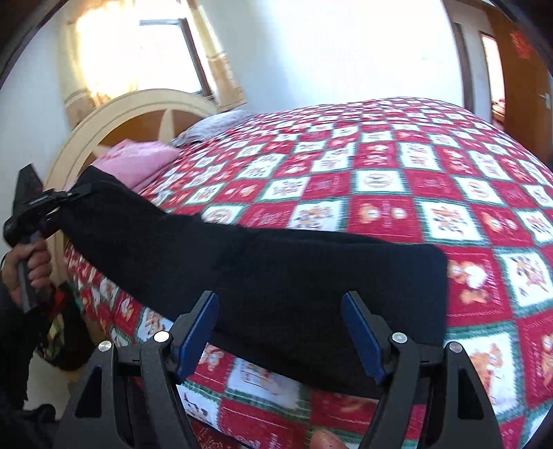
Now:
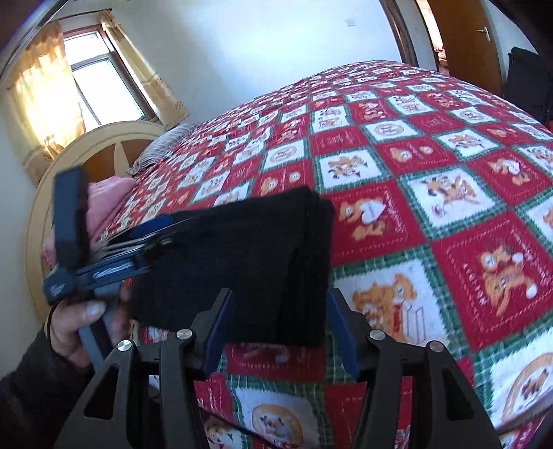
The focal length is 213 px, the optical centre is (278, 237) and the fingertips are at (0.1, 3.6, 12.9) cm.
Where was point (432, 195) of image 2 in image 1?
[519, 274]
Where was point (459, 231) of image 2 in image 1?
[534, 314]
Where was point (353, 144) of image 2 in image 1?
[450, 196]
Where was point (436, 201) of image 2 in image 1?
[521, 280]
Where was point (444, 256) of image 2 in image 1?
[524, 334]
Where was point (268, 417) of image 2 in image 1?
out of view
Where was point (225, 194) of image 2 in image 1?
[310, 205]
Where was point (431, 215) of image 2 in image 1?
[518, 294]
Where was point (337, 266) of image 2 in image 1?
[450, 327]
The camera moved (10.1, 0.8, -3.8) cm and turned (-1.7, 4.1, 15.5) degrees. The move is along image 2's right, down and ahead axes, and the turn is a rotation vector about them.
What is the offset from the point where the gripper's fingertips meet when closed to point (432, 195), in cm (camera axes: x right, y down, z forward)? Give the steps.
Match in image 1: (519, 274)
Lens distortion: too large to triangulate
Depth by eye ≈ 16.6 cm
Right of the camera ≈ 15.0 cm
Down from the camera ≈ -4.1 cm
Offset = (right, down, depth) - fingertips = (15.0, -4.1, 16.6) - (0.1, 3.6, 12.9) = (14.9, -7.7, 3.7) cm
Is that point where the fingertips would close? no
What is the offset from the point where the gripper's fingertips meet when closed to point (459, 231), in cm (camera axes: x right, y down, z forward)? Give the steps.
Match in image 1: (534, 314)
Lens distortion: too large to triangulate
Depth by eye ≈ 12.8 cm
Right of the camera ≈ 14.9 cm
Down from the camera ≈ -0.5 cm
Offset = (right, down, depth) - fingertips = (14.9, -0.5, 12.8) - (0.1, 3.6, 12.9) = (14.8, -4.1, -0.1) cm
Is that point where the fingertips would close? no
